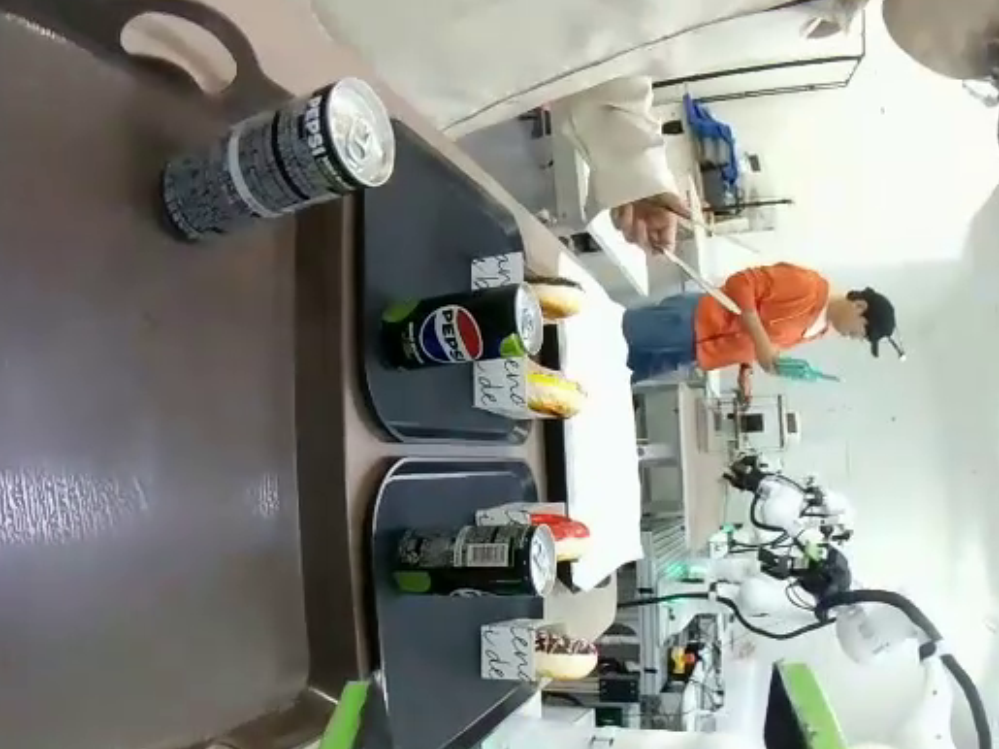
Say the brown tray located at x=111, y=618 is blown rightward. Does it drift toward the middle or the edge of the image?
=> the middle
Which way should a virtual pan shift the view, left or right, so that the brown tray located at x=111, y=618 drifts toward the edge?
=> right
